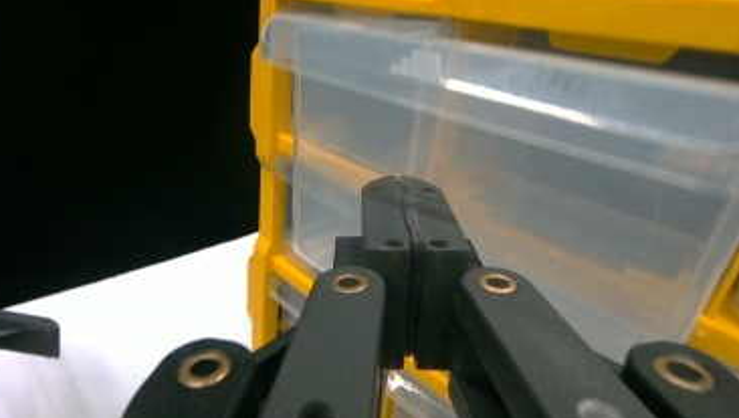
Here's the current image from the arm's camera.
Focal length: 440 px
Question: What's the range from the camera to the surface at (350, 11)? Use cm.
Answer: It's 22.3 centimeters away.

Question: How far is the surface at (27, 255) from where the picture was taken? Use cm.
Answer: Its depth is about 90.3 centimeters.

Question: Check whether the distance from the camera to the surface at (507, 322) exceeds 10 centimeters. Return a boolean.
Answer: false

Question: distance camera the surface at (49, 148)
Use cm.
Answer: I'd say 87.2 centimeters.

